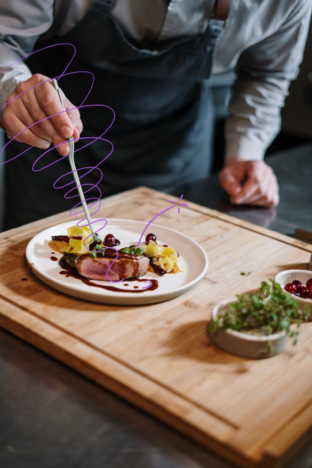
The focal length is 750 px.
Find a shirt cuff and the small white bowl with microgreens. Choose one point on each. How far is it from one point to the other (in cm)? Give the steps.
Shirt cuff: at (244, 150), depth ≈ 161.5 cm
Small white bowl with microgreens: at (256, 321), depth ≈ 98.2 cm
Difference across the image ≈ 30.0 cm
Depth difference = 161.5 − 98.2 = 63.3 cm
Total distance = √(difference across the image² + depth difference²) = √(30.0² + 63.3²) = 70.0 cm
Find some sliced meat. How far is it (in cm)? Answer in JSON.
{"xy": [117, 270], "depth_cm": 109.6}
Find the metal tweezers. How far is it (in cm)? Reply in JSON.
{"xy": [74, 169], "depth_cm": 111.4}
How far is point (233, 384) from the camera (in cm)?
93.4
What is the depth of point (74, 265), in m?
1.125
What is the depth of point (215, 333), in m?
0.996
